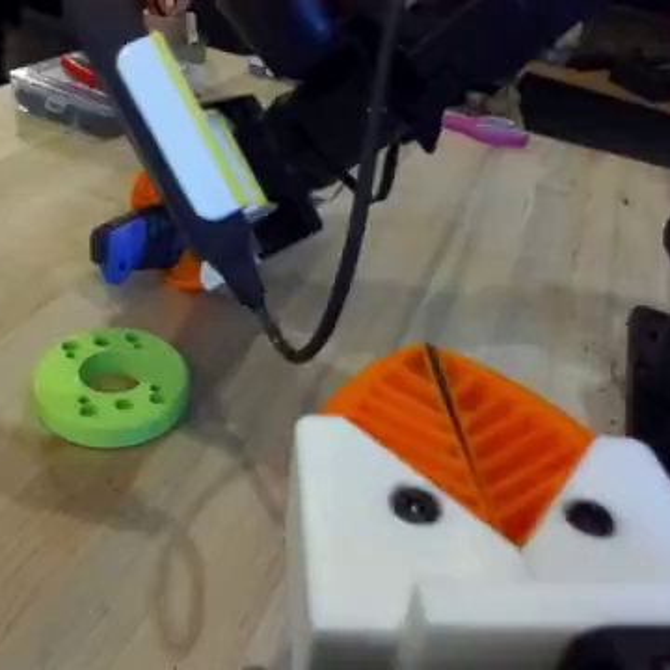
**Let's figure out how wide the lime-green disc @ x=112, y=375 is.**
0.084m

